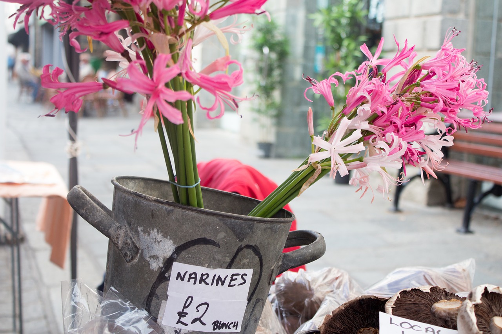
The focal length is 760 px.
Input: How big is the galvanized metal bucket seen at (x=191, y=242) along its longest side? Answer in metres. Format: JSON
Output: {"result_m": 0.358}
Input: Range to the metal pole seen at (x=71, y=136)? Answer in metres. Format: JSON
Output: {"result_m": 2.590}
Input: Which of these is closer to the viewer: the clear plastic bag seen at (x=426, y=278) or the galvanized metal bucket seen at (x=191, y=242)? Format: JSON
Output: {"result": "galvanized metal bucket"}
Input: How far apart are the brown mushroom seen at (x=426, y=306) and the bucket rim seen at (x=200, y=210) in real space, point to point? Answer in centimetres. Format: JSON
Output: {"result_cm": 38.1}
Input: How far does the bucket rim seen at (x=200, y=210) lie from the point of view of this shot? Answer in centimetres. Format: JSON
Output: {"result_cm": 104.3}
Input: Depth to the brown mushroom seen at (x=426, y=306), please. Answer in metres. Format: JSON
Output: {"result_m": 1.149}
